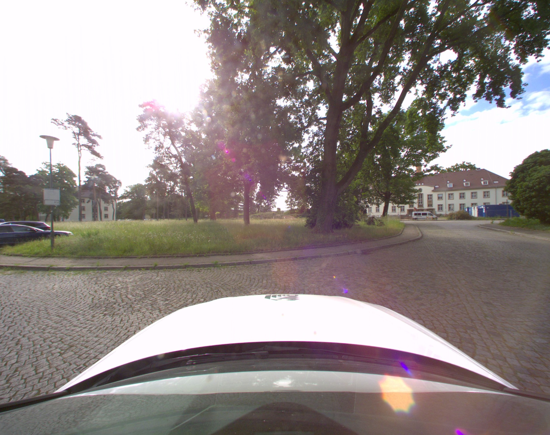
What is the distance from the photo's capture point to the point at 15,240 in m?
11.6

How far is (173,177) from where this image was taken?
30.3 metres

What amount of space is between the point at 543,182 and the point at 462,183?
2751 inches

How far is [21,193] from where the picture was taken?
4751 centimetres

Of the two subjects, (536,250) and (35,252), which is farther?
(35,252)

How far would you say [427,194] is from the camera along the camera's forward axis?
75585mm

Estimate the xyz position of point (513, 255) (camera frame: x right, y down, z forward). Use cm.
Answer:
(827, 138, 727)

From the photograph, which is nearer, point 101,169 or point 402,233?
point 402,233

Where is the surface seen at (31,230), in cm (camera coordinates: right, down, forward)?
(-1455, 83, 1213)

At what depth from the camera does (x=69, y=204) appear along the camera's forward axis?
62001 millimetres

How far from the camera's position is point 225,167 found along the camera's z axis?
8618 millimetres

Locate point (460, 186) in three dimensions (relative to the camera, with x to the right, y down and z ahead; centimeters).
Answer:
(6241, -1007, 7076)

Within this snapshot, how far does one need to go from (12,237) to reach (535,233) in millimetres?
32869

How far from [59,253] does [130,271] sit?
17.3 feet

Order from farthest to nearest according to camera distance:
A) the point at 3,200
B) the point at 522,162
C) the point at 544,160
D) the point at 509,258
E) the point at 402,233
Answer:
the point at 3,200 > the point at 522,162 > the point at 544,160 > the point at 402,233 > the point at 509,258

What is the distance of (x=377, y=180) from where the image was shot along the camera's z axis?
58.7 ft

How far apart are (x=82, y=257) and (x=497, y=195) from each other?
97.2 metres

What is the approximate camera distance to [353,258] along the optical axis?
7832mm

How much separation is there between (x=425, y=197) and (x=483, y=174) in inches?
738

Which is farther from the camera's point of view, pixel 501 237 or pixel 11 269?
pixel 501 237

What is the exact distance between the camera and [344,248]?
32.2 ft

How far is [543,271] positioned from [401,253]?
3633 mm

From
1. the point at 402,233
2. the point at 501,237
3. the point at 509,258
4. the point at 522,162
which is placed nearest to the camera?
the point at 509,258
